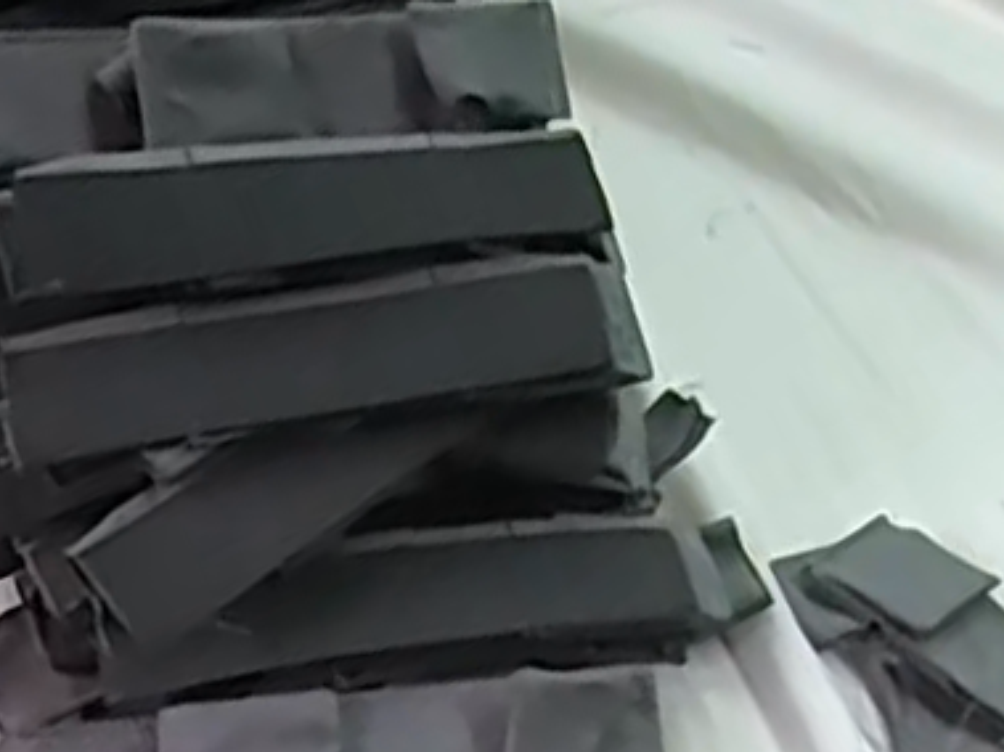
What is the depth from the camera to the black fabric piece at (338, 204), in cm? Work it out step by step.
Opposite edges: (0, 234), (599, 181)
True size across the view ≈ 19.3 cm
Size in the image = sqrt((599 - 0)^2 + (234 - 181)^2) = 601 px
Focal length ≈ 1600 px
Distance from the camera = focal length * true size / size in the image = 1600 * 19.3 / 601 = 51.4 cm
